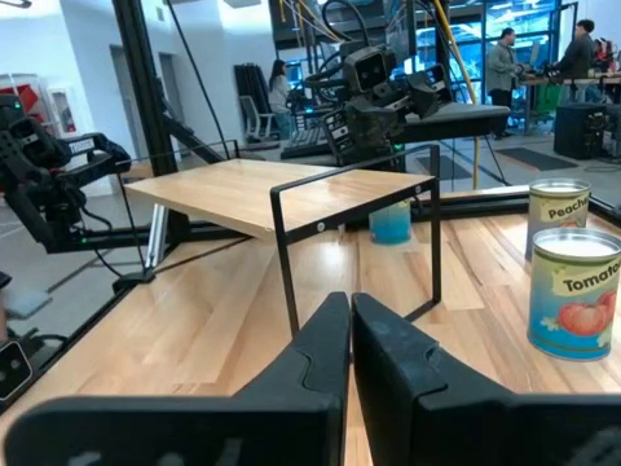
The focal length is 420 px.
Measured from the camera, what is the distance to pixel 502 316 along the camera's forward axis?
1.437 feet

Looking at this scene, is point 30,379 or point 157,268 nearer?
point 30,379

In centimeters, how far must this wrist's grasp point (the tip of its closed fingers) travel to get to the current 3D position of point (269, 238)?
24.8

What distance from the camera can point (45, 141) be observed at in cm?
67.2

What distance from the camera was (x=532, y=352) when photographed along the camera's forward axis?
37.7 cm

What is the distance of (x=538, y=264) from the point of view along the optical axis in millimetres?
365

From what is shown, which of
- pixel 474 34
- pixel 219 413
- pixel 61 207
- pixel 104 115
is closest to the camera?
pixel 219 413

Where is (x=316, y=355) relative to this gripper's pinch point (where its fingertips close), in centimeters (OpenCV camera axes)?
(-1.0, 0.1, -3.9)

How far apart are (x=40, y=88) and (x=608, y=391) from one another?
4882 mm

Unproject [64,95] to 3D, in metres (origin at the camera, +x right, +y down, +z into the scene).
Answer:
(-2.385, -1.333, 4.064)

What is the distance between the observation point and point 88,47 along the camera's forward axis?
4.098m

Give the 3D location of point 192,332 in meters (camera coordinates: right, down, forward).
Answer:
(-0.136, 0.114, 0.483)

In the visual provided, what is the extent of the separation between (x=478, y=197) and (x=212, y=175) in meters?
0.488

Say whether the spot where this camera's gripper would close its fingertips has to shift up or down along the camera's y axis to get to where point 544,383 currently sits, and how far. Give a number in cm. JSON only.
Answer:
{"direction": "down", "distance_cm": 10.4}

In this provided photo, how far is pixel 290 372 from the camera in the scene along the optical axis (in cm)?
6.4

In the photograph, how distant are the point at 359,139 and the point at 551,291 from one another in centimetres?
30.2

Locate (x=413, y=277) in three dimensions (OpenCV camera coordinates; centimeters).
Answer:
(13.3, 5.8, 54.5)

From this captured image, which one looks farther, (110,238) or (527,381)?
(110,238)

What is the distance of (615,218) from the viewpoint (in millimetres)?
626

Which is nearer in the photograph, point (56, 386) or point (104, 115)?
point (56, 386)

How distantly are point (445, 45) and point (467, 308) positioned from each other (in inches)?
42.34

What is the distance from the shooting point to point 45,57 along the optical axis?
395.5cm

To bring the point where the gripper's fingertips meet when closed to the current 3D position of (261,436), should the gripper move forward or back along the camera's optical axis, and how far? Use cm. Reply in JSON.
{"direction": "back", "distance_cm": 7.3}

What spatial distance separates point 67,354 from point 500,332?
46.3 cm

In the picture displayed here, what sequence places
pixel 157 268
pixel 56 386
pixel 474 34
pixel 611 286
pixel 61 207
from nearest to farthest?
pixel 611 286, pixel 56 386, pixel 157 268, pixel 61 207, pixel 474 34

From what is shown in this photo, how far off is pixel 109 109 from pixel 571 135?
16.584ft

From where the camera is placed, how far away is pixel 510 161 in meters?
4.956
